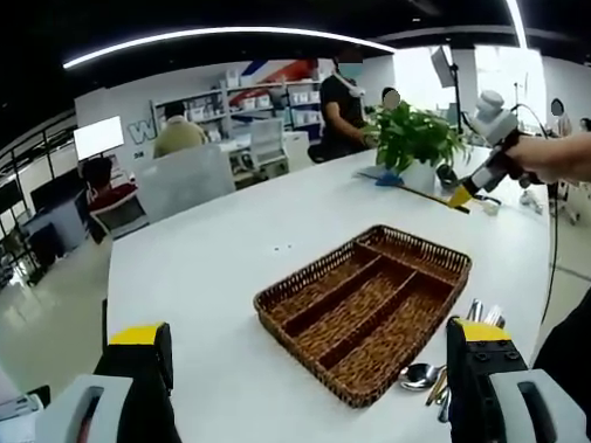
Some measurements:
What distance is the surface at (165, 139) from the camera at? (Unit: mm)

About 1774mm from the camera.

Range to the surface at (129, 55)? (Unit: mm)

The camera is 2844mm from the surface at (129, 55).

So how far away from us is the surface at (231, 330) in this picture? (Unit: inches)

The depth is 16.0in.

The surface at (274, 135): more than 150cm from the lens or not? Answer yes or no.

Yes.

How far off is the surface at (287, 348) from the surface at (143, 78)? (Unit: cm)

About 506.2cm.

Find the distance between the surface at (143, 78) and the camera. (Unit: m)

3.406m or so.

